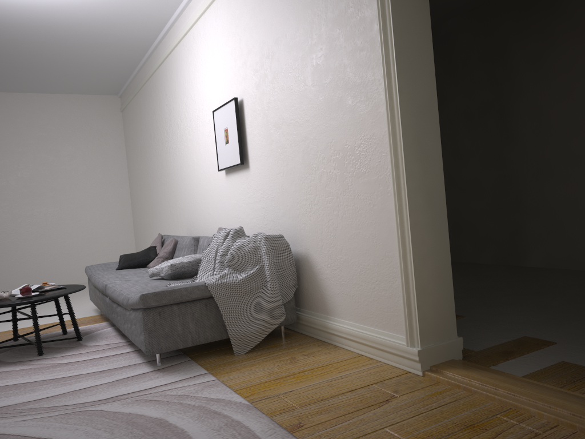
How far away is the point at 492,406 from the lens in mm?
2187

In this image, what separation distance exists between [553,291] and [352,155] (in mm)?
2593

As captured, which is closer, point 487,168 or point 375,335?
point 375,335

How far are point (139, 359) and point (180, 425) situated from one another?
4.19 ft

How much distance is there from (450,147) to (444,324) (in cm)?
455

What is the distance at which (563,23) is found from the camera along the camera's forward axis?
5.31 metres

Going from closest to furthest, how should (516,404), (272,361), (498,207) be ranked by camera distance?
(516,404), (272,361), (498,207)

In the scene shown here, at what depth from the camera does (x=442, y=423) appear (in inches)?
81.6

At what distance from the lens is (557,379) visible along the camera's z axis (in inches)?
95.5

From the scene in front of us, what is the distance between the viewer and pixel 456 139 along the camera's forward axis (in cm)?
675

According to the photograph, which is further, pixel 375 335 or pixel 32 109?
pixel 32 109

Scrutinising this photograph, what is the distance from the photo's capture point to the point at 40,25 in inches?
221

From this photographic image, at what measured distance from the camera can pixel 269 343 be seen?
355 cm

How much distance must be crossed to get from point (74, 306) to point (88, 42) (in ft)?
10.7

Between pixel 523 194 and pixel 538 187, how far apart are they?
0.22m

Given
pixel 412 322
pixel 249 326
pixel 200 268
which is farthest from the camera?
pixel 200 268

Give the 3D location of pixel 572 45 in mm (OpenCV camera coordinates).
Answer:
(2695, -1810, 5249)

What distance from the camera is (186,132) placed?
581 cm

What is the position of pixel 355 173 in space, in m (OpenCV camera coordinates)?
(0.25, -0.28, 3.01)

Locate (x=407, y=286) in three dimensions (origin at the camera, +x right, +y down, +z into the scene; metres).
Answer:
(0.50, 0.35, 2.67)

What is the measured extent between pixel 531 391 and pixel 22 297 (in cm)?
362

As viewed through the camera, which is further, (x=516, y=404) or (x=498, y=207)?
(x=498, y=207)

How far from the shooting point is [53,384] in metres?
3.04
